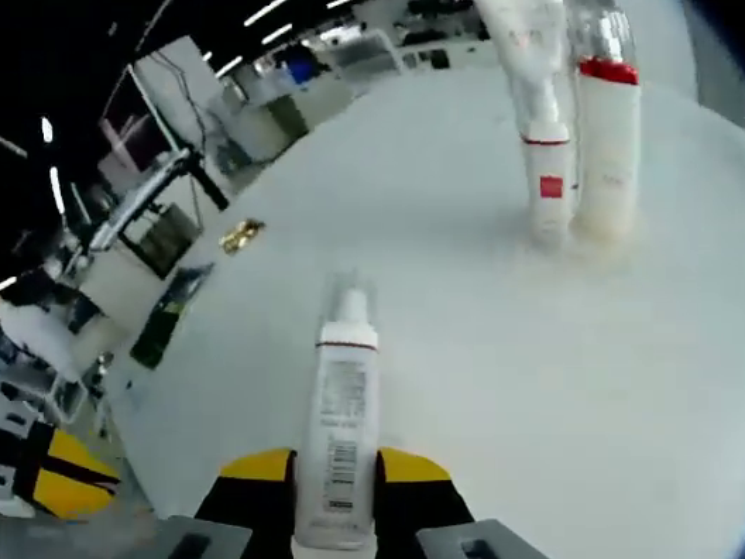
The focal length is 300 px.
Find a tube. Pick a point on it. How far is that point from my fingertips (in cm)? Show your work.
Where the fingertips would meet: at (358, 435), depth ≈ 12.8 cm
Tube: at (337, 455), depth ≈ 9.5 cm
Ahead = object depth - fingertip depth = 9.5 - 12.8 = -3.3 cm
Right of the fingertips ≈ -1.0 cm
Down from the fingertips ≈ -0.6 cm
Total distance = √(ahead² + right² + down²) = √((-3.3)² + (-1.0)² + (-0.6)²) = 3.5 cm
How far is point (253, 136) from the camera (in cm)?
286.1
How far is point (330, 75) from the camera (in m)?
1.866
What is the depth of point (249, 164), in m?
3.317
